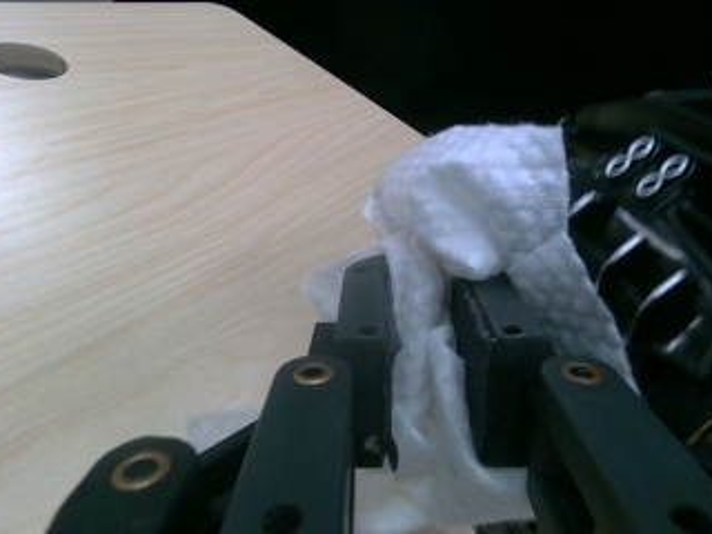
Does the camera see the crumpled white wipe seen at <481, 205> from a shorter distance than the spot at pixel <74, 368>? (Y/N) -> Y
